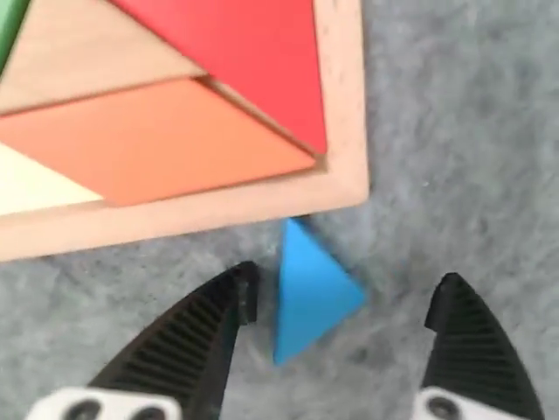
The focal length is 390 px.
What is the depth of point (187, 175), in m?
0.093
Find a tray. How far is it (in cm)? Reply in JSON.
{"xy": [342, 105], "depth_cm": 9.0}
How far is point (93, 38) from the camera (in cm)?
8.0
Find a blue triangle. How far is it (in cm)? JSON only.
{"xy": [310, 293], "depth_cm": 10.8}
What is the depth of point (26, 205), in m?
0.099
